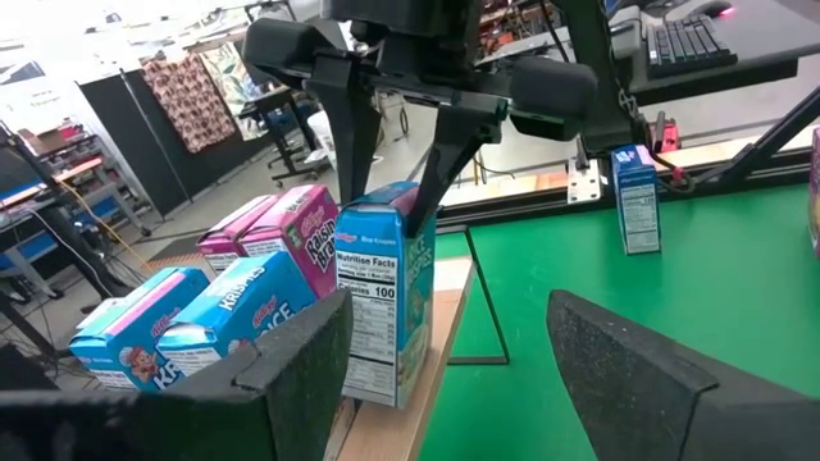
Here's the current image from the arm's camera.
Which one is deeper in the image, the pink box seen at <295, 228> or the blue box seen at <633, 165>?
blue box
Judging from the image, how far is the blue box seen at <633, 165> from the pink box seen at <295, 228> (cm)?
40.7
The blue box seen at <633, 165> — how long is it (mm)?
138
